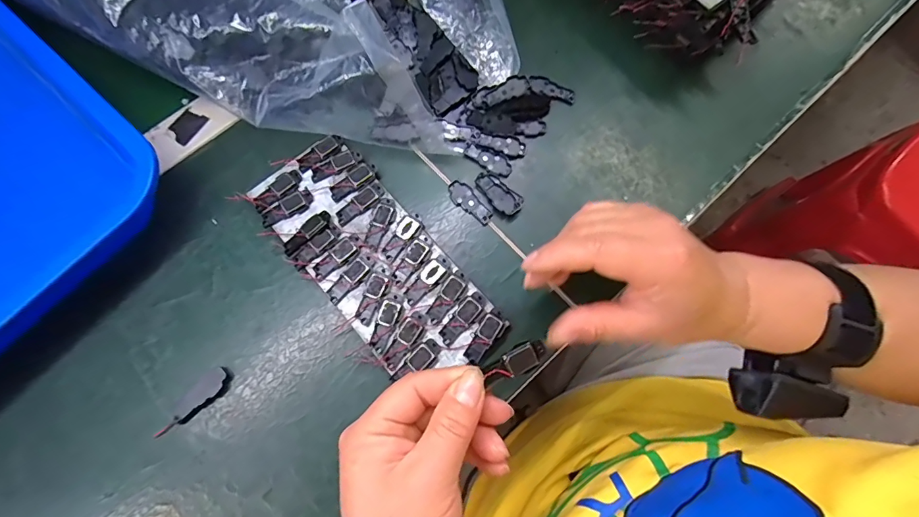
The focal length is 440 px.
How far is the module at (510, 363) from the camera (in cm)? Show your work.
Endpoints: (484, 380), (547, 349)
Real size ≈ 3.7 cm
Apparent size = √((547 - 484)² + (380 - 349)²) = 70 px
Depth = focal length · real size / apparent size = 440 · 3.7 / 70 = 23.3 cm
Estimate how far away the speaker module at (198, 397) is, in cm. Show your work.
Endpoints: (153, 436), (233, 377)
Real size ≈ 6.3 cm
Apparent size = √((233 - 153)² + (436 - 377)²) = 99 px
Depth = focal length · real size / apparent size = 440 · 6.3 / 99 = 28.0 cm
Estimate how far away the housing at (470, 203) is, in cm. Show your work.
Endpoints: (448, 185), (491, 217)
Real size ≈ 3.9 cm
Apparent size = √((491 - 448)² + (217 - 185)²) = 54 px
Depth = focal length · real size / apparent size = 440 · 3.9 / 54 = 31.8 cm
